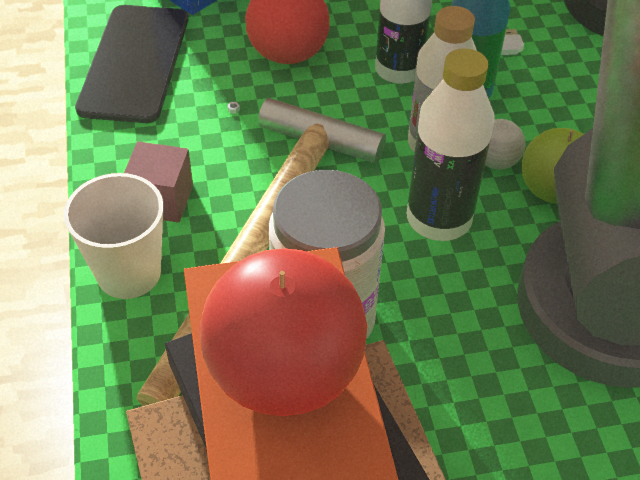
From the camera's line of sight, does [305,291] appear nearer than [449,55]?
Yes

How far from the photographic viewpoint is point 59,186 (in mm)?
2015

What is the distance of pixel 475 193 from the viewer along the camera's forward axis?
0.731 metres

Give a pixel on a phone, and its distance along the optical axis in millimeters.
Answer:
(133, 64), 878 millimeters

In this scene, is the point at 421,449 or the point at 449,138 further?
the point at 449,138

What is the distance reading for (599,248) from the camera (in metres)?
0.600

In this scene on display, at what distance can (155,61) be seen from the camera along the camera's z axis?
0.881 metres

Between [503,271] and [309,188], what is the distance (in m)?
0.202

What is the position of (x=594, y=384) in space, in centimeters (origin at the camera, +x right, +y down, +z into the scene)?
(19.8, 10.4, 67.9)

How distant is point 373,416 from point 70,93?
518mm

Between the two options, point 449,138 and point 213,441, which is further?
point 449,138

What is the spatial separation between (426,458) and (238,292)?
182mm

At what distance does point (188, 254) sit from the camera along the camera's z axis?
748mm

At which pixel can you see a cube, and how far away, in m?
[164,174], 0.743 m

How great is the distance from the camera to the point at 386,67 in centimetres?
87.0

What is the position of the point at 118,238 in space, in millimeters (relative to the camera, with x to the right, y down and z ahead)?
(-158, -1, 736)

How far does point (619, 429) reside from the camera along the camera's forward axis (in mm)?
656

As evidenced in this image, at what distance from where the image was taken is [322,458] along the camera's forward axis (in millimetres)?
458

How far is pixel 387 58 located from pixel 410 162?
111 mm
